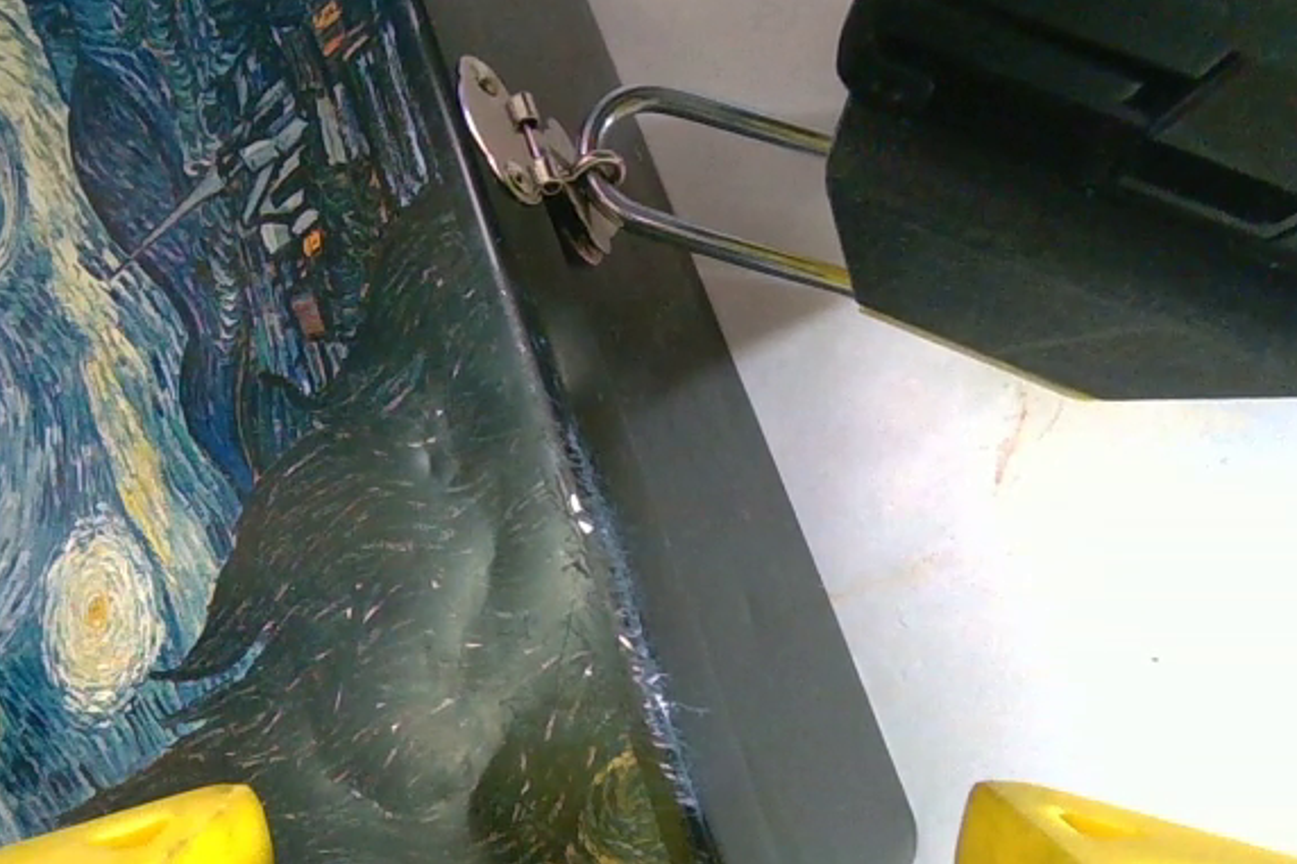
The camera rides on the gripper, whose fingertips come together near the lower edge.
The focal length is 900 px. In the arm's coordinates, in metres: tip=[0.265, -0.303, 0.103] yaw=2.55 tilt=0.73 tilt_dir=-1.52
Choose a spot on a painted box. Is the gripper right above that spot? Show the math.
Painted box: pixel (209, 524)
Spot straight below the gripper: (672, 803)
Error right in the picture ≈ -0.085 m
Error up in the picture ≈ 0.038 m
Picture right, in the arm's axes = (cos(yaw), sin(yaw)) = (cos(2.55), sin(2.55)) = (-0.830, 0.558)
Picture up, in the arm's axes = (-sin(yaw), cos(yaw)) = (-0.558, -0.830)
Move = error right · picture right + error up · picture up = -0.085 · (-0.830, 0.558) + 0.038 · (-0.558, -0.830) = (0.049, -0.079) m
Goal = tip + move = (0.265, -0.303) + (0.049, -0.079) = (0.314, -0.382) m
Distance to move = √(0.049² + (-0.079)²) = 0.093 m
Lined up (within 0.02 m)? 0.093 ≥ 0.02, so no
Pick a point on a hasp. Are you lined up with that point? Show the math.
Hasp: pixel (515, 141)
Spot straight below the gripper: (672, 803)
Error right in the picture ≈ -0.028 m
Error up in the picture ≈ 0.095 m
Picture right, in the arm's axes = (cos(yaw), sin(yaw)) = (cos(2.55), sin(2.55)) = (-0.830, 0.558)
Picture up, in the arm's axes = (-sin(yaw), cos(yaw)) = (-0.558, -0.830)
Move = error right · picture right + error up · picture up = -0.028 · (-0.830, 0.558) + 0.095 · (-0.558, -0.830) = (-0.030, -0.094) m
Goal = tip + move = (0.265, -0.303) + (-0.030, -0.094) = (0.235, -0.397) m
Distance to move = √((-0.030)² + (-0.094)²) = 0.099 m
Lined up (within 0.02 m)? 0.099 ≥ 0.02, so no
